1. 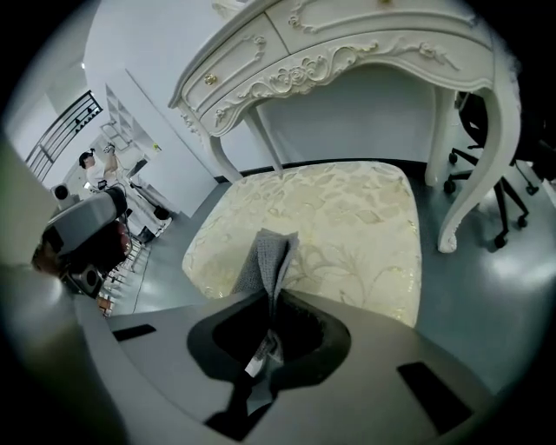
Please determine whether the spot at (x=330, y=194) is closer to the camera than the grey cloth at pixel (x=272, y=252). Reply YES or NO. NO
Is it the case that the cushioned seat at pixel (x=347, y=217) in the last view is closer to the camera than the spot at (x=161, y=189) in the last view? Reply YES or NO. YES
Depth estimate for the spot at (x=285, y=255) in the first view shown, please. 9.9 centimeters
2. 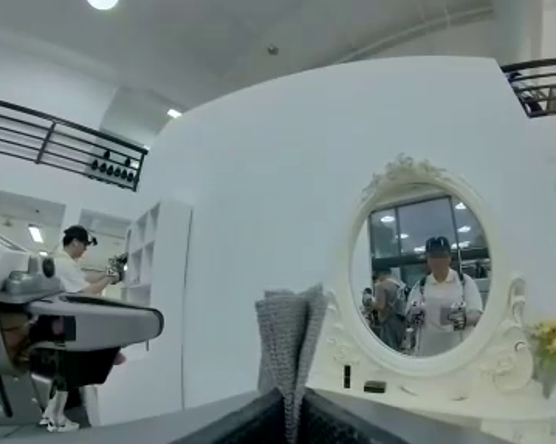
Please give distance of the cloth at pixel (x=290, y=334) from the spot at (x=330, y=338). 75.4 centimeters
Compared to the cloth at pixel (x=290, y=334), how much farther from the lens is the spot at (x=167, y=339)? 128.5 centimeters
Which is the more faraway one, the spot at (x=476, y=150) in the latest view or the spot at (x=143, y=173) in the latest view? the spot at (x=143, y=173) in the latest view
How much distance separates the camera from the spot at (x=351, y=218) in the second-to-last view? 11.5 centimeters
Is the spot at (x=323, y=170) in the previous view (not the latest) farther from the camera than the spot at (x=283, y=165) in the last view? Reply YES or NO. NO
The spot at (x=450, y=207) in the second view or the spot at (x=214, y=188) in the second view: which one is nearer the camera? the spot at (x=450, y=207) in the second view
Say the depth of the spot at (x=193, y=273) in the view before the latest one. 18.0 centimeters
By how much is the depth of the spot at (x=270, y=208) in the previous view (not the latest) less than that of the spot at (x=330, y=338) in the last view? 56.3 centimeters
